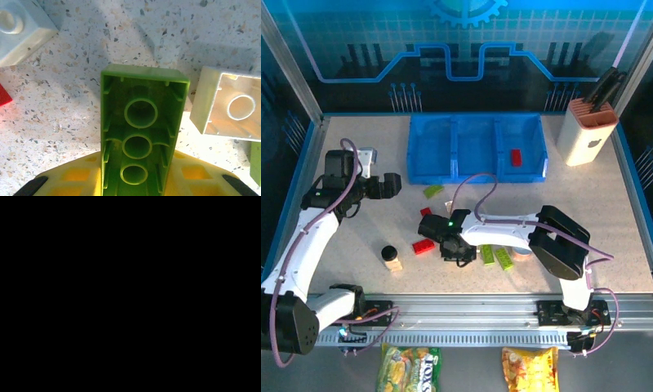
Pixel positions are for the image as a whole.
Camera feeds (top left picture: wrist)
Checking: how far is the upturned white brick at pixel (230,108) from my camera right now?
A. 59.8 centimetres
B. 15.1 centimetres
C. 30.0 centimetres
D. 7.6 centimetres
D.
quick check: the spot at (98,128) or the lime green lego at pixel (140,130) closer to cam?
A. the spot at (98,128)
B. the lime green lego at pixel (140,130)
B.
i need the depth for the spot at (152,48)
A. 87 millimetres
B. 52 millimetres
A.
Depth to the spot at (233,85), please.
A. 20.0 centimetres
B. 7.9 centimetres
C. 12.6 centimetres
B.
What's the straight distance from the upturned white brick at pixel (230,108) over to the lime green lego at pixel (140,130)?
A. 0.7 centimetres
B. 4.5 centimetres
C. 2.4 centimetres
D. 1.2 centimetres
B.
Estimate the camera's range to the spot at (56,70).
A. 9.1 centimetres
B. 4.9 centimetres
A.
